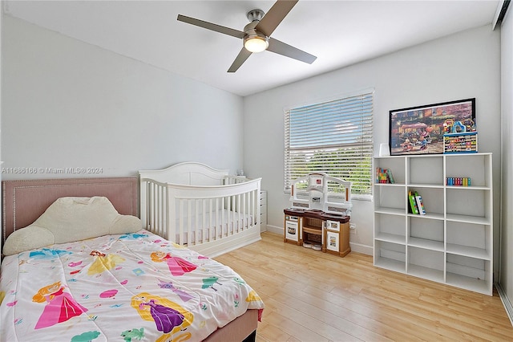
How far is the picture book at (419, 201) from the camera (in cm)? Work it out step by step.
Endpoints: (416, 191), (423, 215)
True size: about 25.7 cm
Size in pixels = sqrt((423 - 416)^2 + (215 - 191)^2) = 25 px
Focal length: about 230 px
Distance from the camera = focal length * true size / size in pixels = 230 * 25.7 / 25 = 236.4 cm
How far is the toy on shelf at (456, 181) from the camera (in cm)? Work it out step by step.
Endpoints: (445, 181), (471, 181)
True size: about 24.5 cm
Size in pixels = 471 - 445 = 26 px
Distance from the camera = focal length * true size / size in pixels = 230 * 24.5 / 26 = 216.7 cm
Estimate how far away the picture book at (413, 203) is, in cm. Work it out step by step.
Endpoints: (410, 190), (414, 214)
True size: about 26.0 cm
Size in pixels = sqrt((414 - 410)^2 + (214 - 190)^2) = 24 px
Distance from the camera = focal length * true size / size in pixels = 230 * 26.0 / 24 = 249.2 cm
